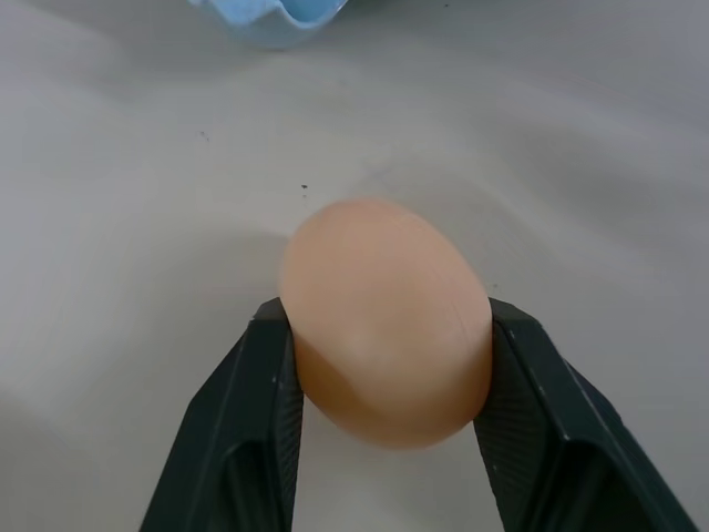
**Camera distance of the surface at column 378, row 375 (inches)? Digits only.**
2.8

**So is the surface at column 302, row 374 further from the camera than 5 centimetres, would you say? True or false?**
true

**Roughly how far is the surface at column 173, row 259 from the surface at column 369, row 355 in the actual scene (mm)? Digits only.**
64

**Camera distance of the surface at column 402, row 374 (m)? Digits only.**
0.072

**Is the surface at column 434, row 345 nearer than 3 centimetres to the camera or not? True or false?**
false

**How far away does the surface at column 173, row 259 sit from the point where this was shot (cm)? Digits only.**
11.0

